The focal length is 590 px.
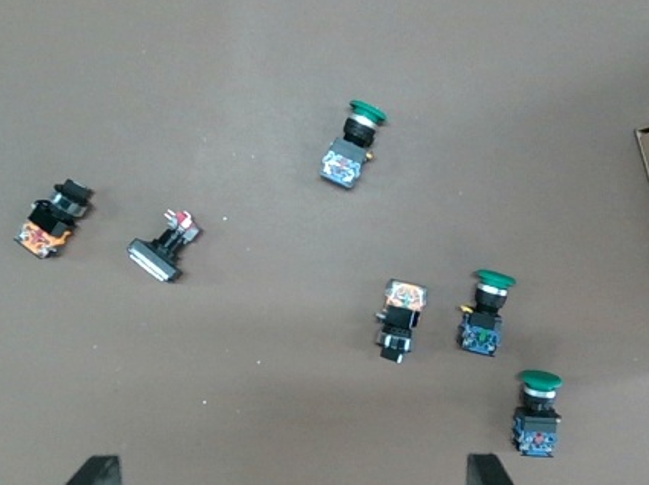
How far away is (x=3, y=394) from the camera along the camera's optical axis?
23.20 inches

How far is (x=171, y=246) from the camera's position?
563 mm

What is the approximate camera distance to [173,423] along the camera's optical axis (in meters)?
0.587

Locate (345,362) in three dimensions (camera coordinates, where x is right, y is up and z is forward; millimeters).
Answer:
(21, -119, 582)

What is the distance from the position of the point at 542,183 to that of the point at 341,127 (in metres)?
0.204

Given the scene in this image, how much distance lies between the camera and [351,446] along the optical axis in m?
0.584

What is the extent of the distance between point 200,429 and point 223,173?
25.6 cm

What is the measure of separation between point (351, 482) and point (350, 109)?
0.371 meters

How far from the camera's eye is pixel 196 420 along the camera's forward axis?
1.923ft

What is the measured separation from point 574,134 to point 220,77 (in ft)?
1.142

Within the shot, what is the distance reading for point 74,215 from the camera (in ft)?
1.855

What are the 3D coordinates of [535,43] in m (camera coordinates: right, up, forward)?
(0.204, 0.192, 0.571)

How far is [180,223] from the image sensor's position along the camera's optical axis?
564 millimetres

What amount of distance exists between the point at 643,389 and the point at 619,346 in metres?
0.050

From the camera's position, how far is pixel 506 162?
22.61 inches

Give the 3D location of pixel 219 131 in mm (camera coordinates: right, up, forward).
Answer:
(-102, 107, 578)

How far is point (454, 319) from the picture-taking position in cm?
57.8

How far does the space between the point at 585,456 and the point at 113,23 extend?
2.073 ft
